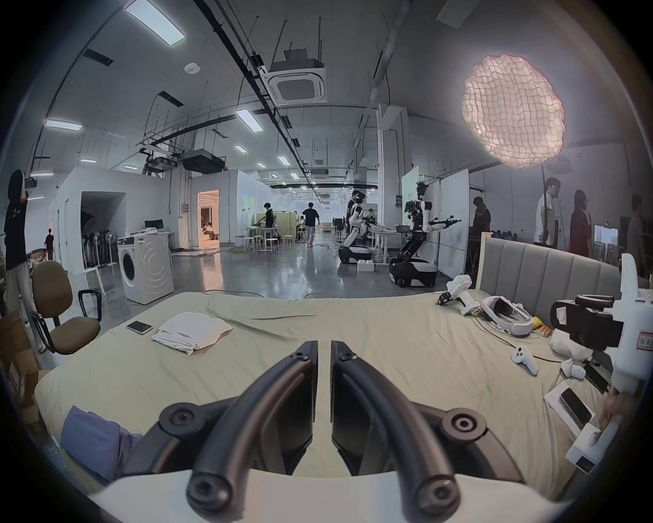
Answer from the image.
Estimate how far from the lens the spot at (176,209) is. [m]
roughly 5.24 m

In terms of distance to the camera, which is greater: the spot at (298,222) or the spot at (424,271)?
the spot at (298,222)

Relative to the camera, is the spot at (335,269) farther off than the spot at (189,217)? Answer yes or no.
no

